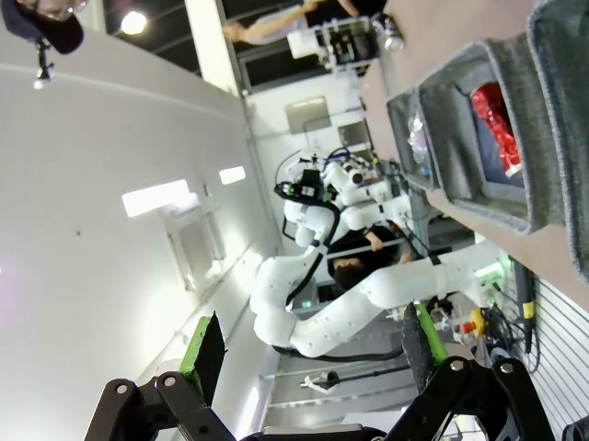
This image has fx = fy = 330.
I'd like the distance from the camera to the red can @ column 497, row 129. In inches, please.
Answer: 14.0 inches
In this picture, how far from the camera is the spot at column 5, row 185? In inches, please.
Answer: 50.9 inches
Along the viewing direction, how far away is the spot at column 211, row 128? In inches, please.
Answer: 178.1 inches
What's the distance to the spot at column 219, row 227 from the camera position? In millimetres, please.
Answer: 4066 millimetres
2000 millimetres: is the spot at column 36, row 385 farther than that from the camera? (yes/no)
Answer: no
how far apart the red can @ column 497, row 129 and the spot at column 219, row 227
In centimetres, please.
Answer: 388.4 centimetres
